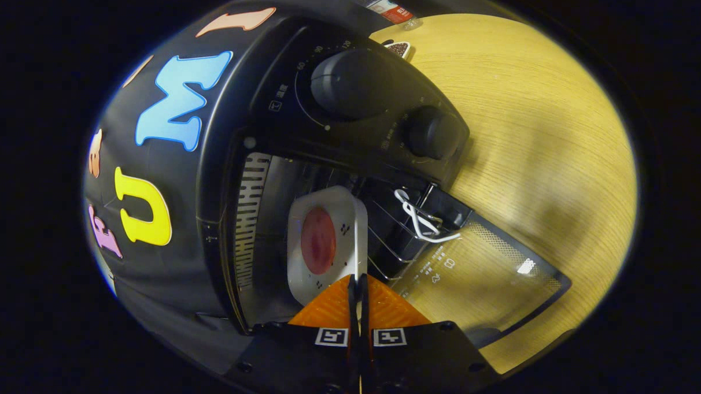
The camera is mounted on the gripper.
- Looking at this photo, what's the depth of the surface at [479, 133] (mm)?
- 145 mm
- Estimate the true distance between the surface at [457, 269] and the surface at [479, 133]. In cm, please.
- 15.7 cm
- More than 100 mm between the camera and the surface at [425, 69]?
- yes
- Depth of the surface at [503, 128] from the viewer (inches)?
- 4.8 in
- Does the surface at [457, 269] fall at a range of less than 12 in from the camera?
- yes
